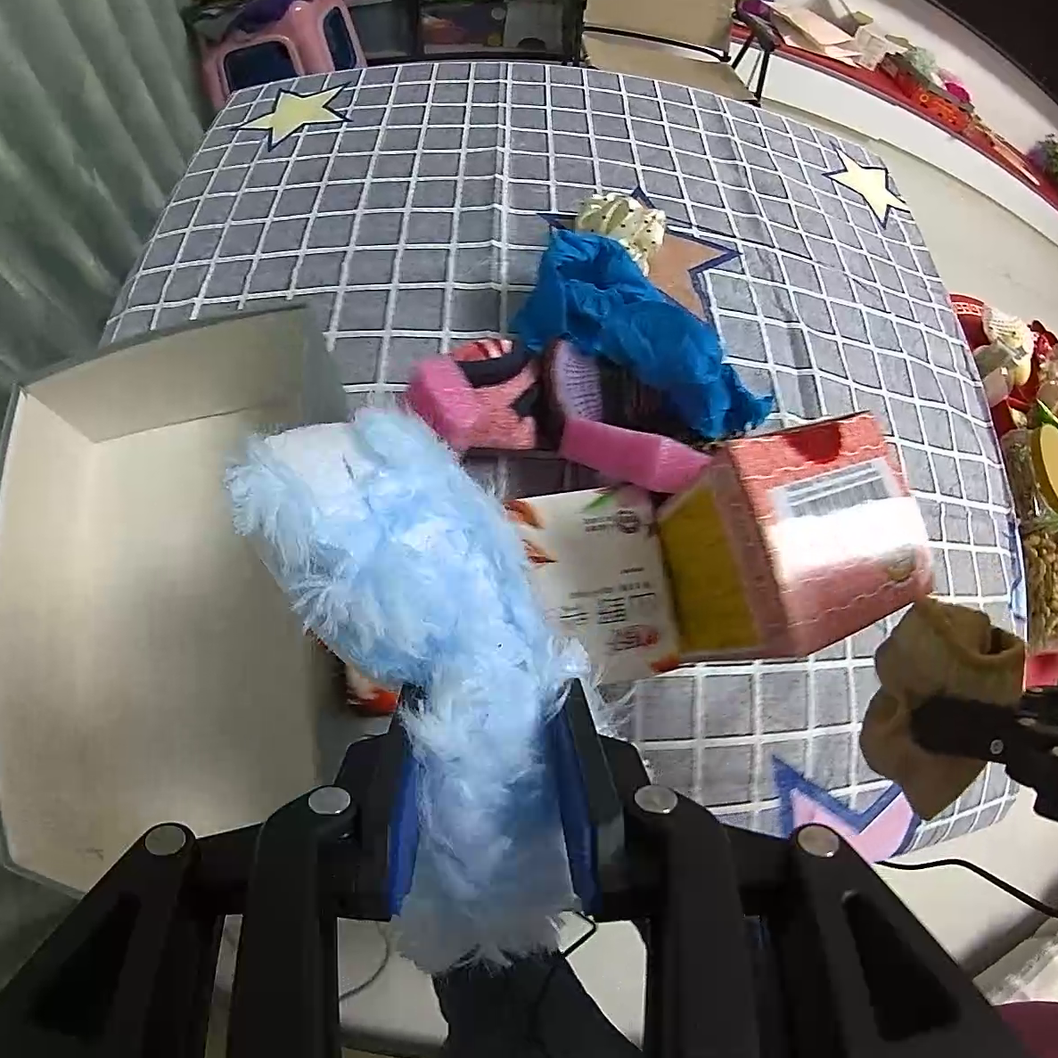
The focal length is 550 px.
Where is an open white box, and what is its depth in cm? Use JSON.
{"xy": [147, 594], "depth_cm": 29.5}
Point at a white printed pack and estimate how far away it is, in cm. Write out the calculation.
Location: (602, 576)
Endpoints: (576, 492), (613, 685)
Apparent size = sqrt((613 - 576)^2 + (685 - 492)^2) = 197 px
Actual size: about 9.0 cm
Depth = focal length * actual size / apparent size = 550 * 9.0 / 197 = 25.1 cm
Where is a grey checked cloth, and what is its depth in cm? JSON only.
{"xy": [459, 175], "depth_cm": 37.2}
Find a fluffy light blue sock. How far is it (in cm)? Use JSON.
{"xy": [405, 567], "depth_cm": 10.6}
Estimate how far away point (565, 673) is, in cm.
11.6
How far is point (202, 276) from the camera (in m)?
0.35
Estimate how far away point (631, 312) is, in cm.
26.9
